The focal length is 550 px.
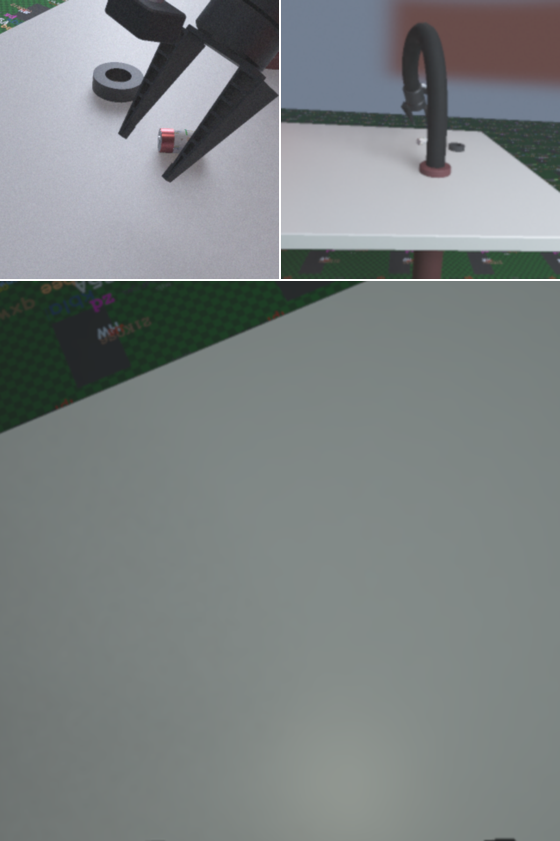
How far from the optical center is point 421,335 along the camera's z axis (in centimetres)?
21.7

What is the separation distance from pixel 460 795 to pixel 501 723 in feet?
0.085

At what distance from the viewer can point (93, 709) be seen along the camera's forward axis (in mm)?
183

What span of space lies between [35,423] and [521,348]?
0.191 meters

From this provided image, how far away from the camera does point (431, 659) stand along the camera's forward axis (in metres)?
0.180

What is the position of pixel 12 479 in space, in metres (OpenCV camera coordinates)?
(-0.100, -0.030, 0.210)

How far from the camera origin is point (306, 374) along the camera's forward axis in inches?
8.48

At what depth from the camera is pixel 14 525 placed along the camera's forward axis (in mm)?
204

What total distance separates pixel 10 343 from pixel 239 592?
100.3 cm

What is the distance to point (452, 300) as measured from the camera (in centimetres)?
22.2

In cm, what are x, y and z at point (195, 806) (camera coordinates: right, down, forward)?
(-2.6, 7.6, 17.2)

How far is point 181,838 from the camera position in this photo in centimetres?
17.0

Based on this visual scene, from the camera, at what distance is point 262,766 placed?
0.571ft

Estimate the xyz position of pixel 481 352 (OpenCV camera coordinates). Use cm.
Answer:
(7.9, -8.2, 21.4)

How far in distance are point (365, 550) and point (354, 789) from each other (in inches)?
3.06

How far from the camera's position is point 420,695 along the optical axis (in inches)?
6.97
